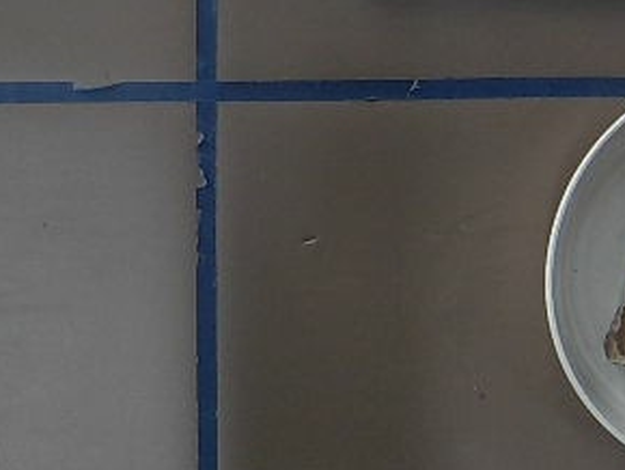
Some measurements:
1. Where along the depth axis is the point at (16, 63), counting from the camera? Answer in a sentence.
That's 464 millimeters.
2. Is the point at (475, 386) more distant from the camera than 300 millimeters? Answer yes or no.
Yes
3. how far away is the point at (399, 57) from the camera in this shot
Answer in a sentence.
It's 486 millimeters away.
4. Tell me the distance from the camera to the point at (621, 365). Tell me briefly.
Approximately 505 millimeters.
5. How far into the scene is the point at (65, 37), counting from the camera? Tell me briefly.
Roughly 466 millimeters.
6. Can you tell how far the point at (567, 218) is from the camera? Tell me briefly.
Somewhere near 485 millimeters.
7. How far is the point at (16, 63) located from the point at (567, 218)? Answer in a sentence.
It comes to 271 millimeters.
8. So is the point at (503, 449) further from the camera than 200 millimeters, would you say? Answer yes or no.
Yes
